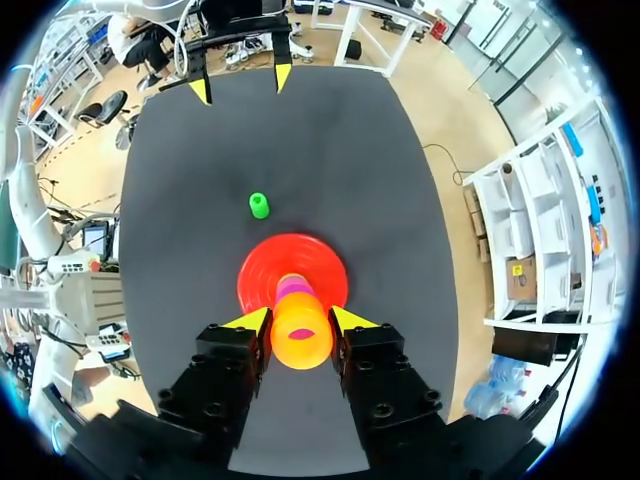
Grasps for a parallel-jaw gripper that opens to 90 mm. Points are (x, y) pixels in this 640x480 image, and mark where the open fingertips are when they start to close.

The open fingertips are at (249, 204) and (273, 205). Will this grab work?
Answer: Yes

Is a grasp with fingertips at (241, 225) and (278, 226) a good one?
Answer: No

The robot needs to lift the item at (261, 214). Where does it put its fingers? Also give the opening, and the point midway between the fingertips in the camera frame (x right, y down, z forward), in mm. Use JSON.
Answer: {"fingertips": [[246, 213], [273, 203]], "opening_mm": 46, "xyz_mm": [-74, -39, 323]}

